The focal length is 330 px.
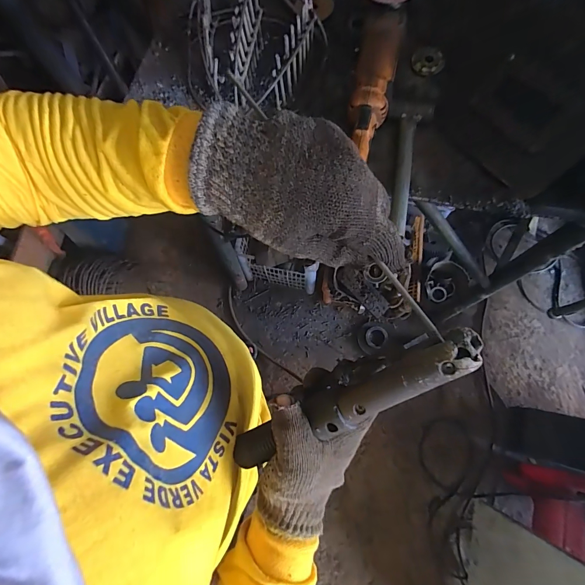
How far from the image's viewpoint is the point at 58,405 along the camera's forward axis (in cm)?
19.8

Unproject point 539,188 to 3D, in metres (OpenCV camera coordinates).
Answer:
(0.349, -0.147, 0.470)

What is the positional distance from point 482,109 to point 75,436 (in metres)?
0.636

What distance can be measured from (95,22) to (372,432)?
1805 mm

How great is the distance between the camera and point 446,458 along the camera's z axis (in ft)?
3.848

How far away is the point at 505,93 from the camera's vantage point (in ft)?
1.603

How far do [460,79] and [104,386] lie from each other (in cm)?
64.9

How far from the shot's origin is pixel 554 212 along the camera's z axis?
48.2cm

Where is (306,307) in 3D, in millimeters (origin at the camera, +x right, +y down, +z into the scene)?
(58, 63, 1355)

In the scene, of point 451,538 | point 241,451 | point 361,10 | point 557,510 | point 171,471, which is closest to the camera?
point 171,471

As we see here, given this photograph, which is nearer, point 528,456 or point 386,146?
point 386,146

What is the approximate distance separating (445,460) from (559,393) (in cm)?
49.8

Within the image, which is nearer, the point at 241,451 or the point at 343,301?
the point at 241,451

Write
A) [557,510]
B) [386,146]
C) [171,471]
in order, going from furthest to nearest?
[557,510]
[386,146]
[171,471]

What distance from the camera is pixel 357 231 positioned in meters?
0.216

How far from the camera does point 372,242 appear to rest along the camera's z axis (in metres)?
0.223

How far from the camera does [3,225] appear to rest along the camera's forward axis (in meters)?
0.260

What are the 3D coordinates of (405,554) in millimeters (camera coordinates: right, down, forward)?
(374, 868, 1103)

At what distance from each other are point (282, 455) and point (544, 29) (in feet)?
2.030

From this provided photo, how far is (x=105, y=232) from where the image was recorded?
55.99 inches

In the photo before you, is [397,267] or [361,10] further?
[361,10]

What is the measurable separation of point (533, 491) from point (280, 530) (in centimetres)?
115.4

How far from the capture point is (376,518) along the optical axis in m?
1.142
